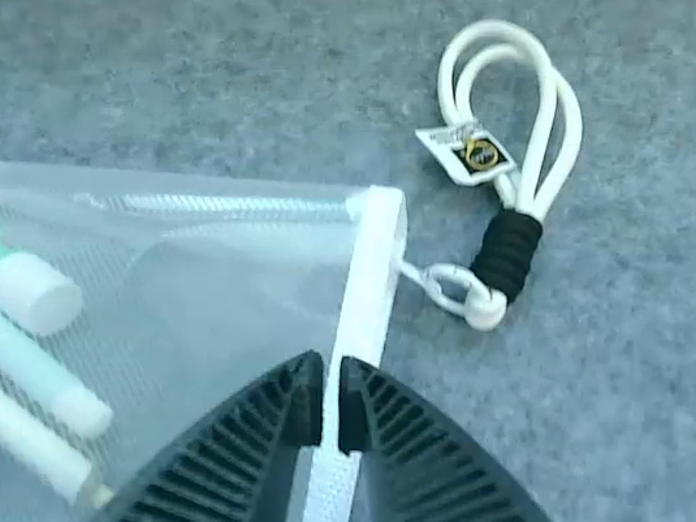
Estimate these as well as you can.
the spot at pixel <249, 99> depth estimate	24.2 centimetres
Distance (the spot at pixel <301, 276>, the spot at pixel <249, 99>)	8.9 centimetres
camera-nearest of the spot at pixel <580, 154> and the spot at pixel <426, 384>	the spot at pixel <426, 384>
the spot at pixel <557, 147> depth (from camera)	21.2 centimetres
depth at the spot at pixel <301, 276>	19.6 centimetres
